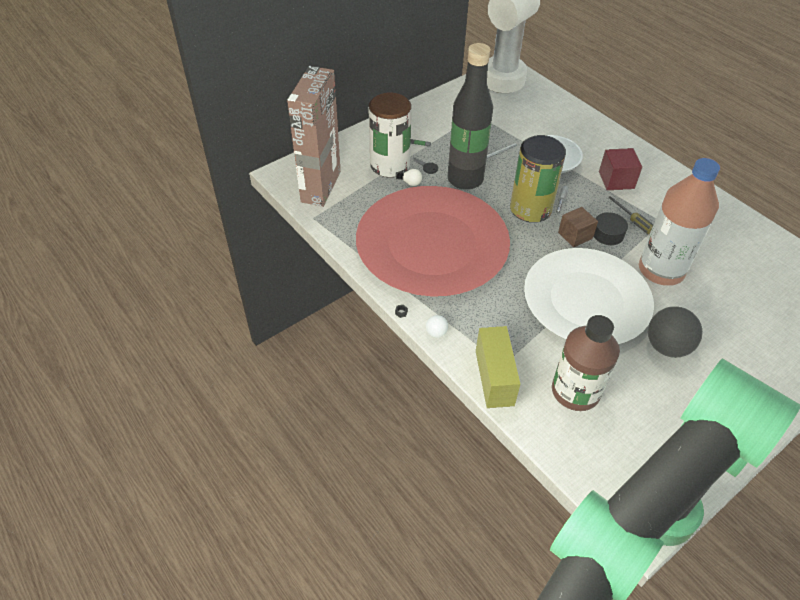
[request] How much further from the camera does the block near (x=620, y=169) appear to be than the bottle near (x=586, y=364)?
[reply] 300 millimeters
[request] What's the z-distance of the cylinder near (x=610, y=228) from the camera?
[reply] 1058 millimeters
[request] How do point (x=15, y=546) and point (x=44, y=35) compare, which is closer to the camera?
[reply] point (x=15, y=546)
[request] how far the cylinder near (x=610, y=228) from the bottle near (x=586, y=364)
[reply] 321 millimeters
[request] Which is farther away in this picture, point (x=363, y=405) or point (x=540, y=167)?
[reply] point (x=363, y=405)
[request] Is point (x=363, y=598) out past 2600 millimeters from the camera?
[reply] no
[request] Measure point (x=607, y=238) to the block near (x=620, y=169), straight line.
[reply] 131 millimeters
